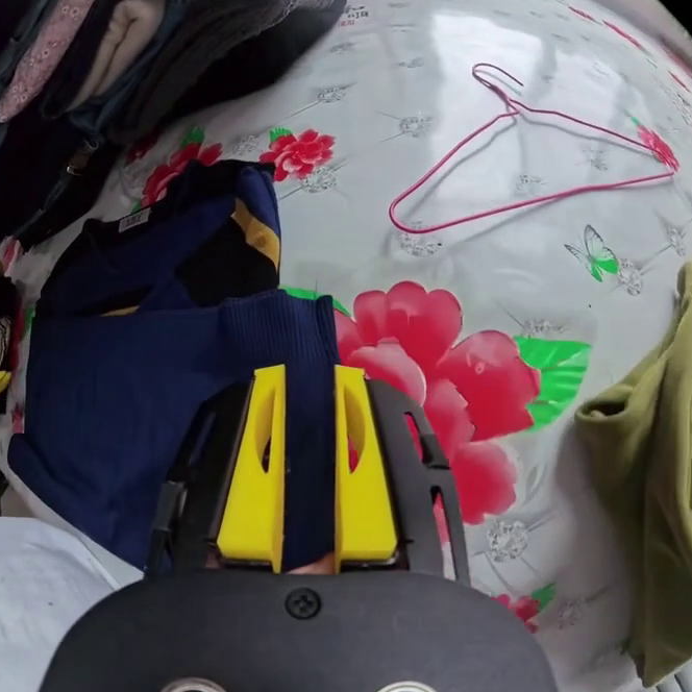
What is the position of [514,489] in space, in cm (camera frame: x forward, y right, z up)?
(16.8, 11.8, -9.1)

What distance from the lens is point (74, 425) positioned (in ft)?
0.772

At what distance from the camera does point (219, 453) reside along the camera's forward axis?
0.073 metres

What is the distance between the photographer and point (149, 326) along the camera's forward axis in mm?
237

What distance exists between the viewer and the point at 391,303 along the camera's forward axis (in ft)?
0.691

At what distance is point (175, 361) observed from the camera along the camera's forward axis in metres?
0.225

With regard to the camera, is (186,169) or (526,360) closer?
(526,360)

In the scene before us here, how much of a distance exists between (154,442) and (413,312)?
0.242 m

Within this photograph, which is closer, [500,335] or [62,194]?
[500,335]

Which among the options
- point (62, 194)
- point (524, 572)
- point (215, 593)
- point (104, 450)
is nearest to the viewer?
point (215, 593)

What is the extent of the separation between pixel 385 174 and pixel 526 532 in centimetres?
29.7

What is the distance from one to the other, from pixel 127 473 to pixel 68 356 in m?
0.180

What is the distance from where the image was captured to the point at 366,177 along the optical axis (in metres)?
0.237

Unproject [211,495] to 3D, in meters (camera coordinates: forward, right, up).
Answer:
(0.061, -0.033, -0.037)

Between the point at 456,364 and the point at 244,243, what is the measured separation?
195 mm

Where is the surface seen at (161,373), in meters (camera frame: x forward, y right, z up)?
(0.225, -0.164, -0.022)

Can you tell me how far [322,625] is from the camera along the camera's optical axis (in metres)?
0.036

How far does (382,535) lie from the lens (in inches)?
2.31

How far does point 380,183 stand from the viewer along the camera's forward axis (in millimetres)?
233

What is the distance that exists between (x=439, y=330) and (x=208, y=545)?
0.609ft

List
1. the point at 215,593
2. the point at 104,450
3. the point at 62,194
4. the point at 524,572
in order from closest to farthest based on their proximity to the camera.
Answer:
the point at 215,593 < the point at 524,572 < the point at 104,450 < the point at 62,194

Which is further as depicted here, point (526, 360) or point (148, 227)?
point (148, 227)
